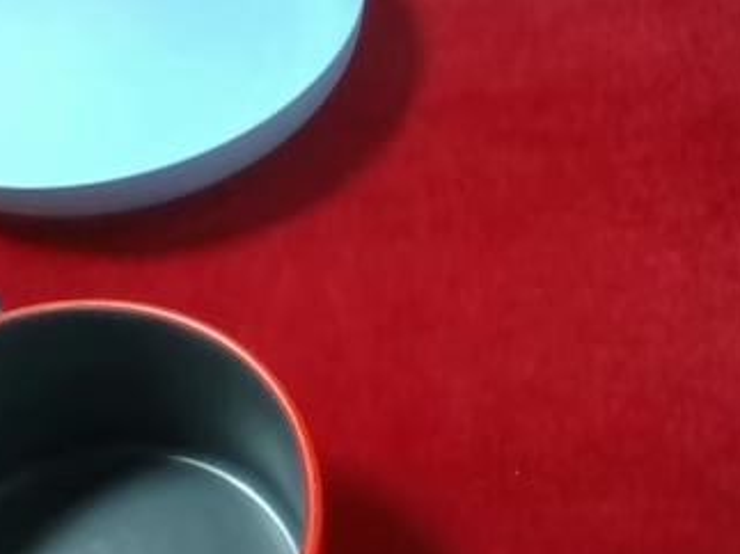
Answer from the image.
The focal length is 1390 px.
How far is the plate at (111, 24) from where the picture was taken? 58.6 centimeters
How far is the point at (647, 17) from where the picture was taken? 56.9 centimeters
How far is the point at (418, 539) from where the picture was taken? 42.6 centimeters
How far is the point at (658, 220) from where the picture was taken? 50.0 centimeters
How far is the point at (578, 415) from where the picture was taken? 45.0 centimeters
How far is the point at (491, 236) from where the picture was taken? 50.1 centimeters
